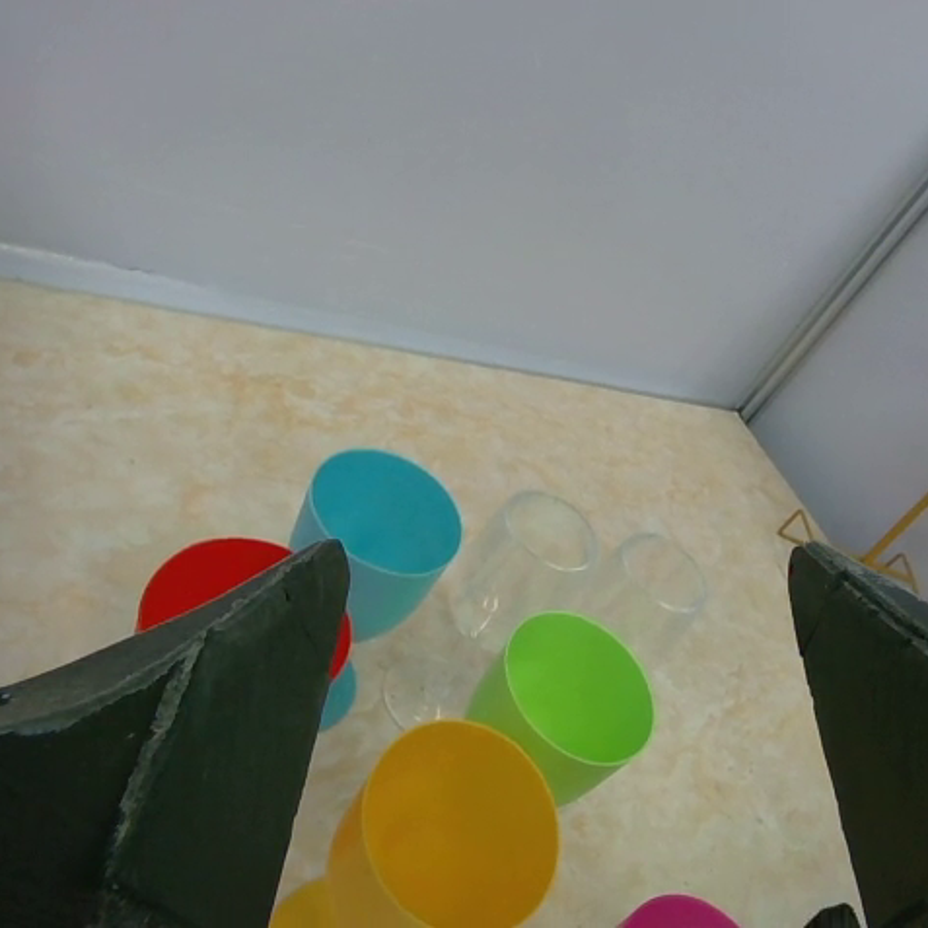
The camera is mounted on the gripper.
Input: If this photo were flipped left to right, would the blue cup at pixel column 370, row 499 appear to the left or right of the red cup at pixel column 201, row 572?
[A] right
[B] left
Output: B
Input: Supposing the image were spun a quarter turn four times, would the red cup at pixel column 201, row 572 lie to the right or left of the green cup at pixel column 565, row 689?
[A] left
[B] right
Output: A
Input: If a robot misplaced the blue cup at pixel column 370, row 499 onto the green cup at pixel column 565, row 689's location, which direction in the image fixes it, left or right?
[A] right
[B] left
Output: B
